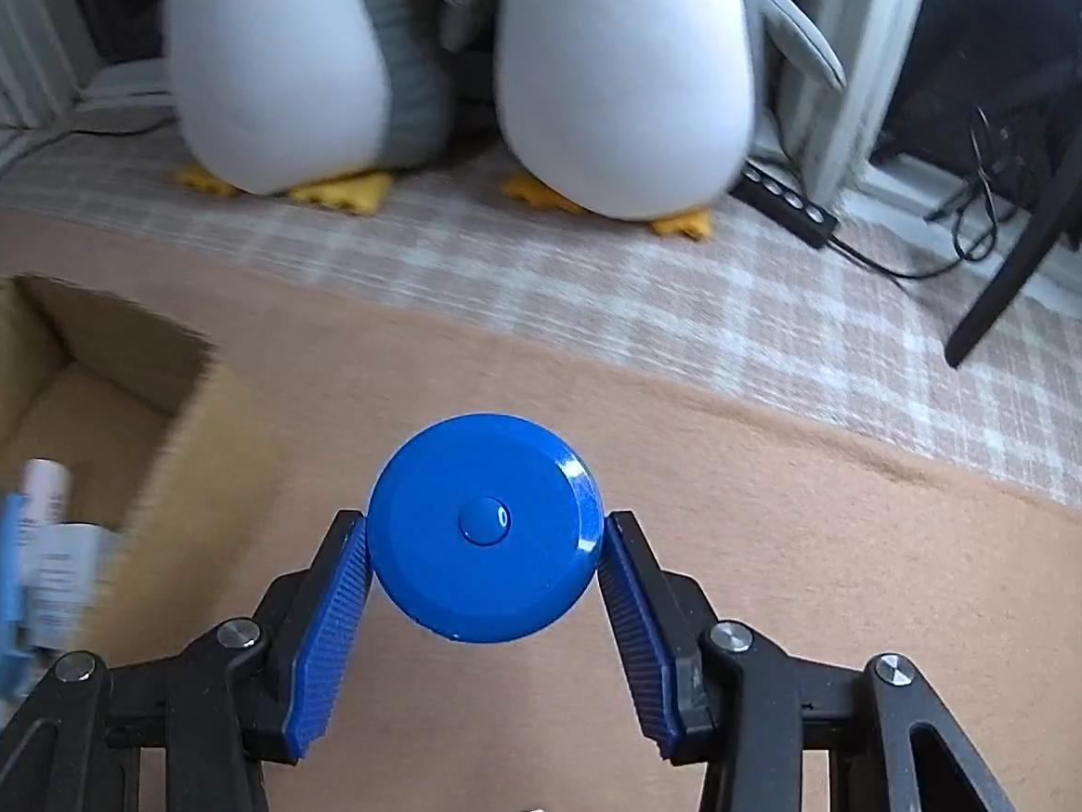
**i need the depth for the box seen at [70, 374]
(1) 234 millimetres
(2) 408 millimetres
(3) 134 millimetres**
(1)

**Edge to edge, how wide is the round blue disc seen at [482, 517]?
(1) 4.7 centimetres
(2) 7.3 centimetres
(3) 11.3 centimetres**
(1)

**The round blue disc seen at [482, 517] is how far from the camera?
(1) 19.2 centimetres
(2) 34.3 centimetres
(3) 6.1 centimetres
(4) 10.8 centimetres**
(4)

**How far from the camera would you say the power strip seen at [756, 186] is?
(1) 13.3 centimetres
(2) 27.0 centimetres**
(2)

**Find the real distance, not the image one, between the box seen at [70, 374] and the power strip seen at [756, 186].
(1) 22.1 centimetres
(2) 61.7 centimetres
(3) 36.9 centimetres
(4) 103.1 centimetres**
(3)

